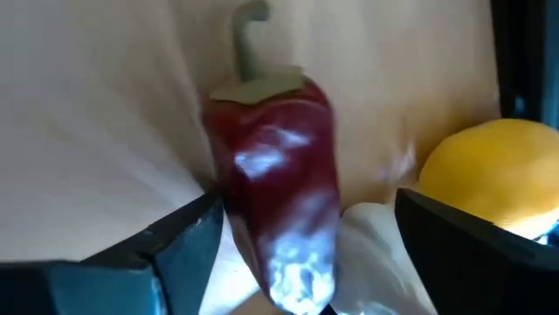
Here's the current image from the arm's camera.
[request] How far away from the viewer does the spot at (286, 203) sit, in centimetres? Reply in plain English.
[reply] The range from the camera to the spot at (286, 203) is 8.8 cm.
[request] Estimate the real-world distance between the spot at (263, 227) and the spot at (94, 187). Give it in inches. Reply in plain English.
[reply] The vector from the spot at (263, 227) to the spot at (94, 187) has a length of 2.2 in.
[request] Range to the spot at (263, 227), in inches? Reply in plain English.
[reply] The spot at (263, 227) appears at a camera distance of 3.5 in.
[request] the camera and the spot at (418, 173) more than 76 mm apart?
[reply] yes
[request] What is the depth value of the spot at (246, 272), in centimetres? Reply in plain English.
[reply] The camera is separated from the spot at (246, 272) by 13.7 cm.
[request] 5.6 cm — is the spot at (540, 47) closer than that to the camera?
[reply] no
